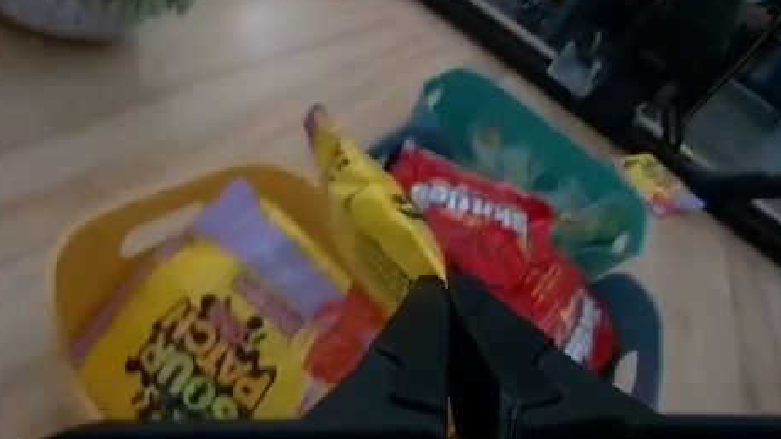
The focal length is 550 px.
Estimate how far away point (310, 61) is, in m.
0.40
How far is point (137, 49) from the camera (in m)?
0.31
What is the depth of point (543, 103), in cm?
58.8
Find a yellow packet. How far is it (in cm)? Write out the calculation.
Position in the image: (384, 235)
Endpoints: (333, 222), (396, 184)
Span in pixels = √((396 − 333)² + (222 − 184)²) = 74 px
Real span ≈ 1.7 cm
Distance from the camera = focal length × real span / span in pixels = 550 × 1.7 / 74 = 12.6 cm
